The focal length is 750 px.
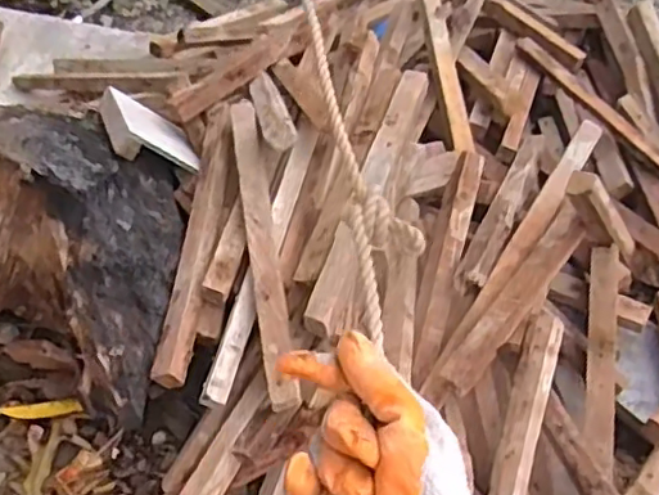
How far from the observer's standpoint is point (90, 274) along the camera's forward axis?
4.715 feet

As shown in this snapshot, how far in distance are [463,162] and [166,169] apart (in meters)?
0.655

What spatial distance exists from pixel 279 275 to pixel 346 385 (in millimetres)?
1002

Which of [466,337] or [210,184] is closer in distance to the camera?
[466,337]

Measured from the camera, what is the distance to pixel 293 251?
4.865 feet

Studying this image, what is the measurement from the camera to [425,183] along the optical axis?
1.685 metres

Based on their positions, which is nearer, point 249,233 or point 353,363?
point 353,363

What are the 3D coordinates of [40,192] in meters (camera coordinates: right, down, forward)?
(-0.556, -0.104, 1.462)

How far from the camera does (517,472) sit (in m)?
1.234

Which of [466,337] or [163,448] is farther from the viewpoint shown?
[163,448]

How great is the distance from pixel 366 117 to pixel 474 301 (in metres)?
0.467

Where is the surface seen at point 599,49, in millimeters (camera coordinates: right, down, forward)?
(775, -565, 2174)

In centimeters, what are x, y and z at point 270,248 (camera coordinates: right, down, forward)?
(-11.5, 0.4, 146.4)

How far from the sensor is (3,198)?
1458mm

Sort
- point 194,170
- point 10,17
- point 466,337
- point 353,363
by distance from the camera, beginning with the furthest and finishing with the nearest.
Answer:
point 10,17 > point 194,170 > point 466,337 > point 353,363

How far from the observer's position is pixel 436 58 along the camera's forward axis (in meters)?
1.886

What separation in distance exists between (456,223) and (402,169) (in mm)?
190

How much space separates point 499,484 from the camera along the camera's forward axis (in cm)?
124.2

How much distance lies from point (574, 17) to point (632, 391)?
43.94 inches

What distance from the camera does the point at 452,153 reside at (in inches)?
67.38

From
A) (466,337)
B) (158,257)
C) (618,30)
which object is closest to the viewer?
(466,337)

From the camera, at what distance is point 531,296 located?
144.5 cm

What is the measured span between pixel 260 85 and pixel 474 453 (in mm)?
1001
